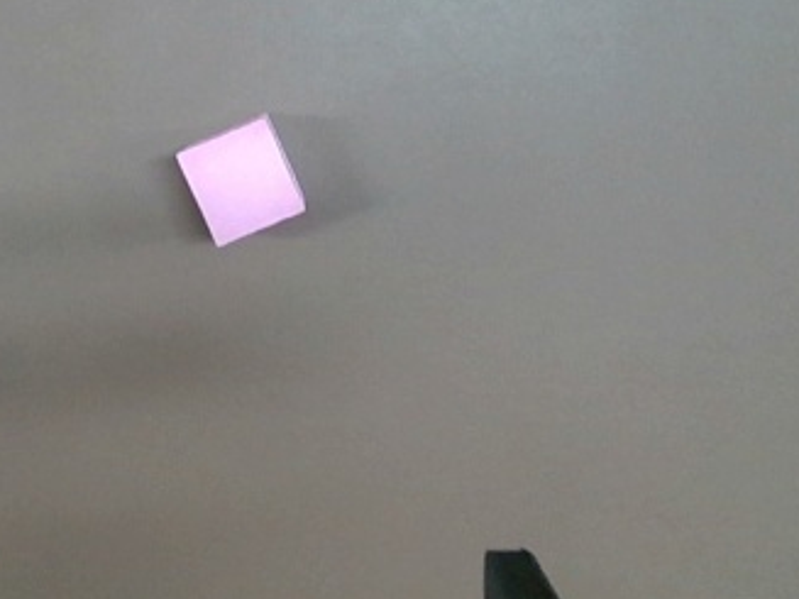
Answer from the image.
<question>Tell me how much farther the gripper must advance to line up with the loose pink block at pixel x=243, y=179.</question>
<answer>0.422 m</answer>
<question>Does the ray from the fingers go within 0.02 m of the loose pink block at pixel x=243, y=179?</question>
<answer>no</answer>
